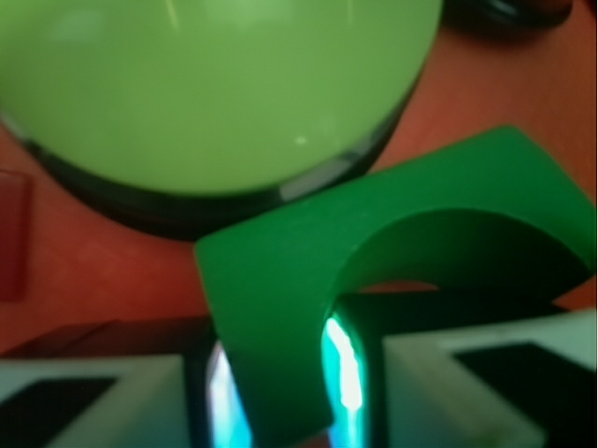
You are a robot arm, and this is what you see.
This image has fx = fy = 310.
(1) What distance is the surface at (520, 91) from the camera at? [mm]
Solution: roughly 83 mm
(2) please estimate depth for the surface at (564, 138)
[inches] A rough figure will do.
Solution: roughly 3 in
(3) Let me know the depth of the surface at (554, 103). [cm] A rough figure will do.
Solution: roughly 9 cm
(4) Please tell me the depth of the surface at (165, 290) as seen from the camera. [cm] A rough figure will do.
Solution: roughly 7 cm
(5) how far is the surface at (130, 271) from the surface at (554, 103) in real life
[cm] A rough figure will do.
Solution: roughly 13 cm
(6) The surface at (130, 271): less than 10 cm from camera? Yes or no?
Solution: yes
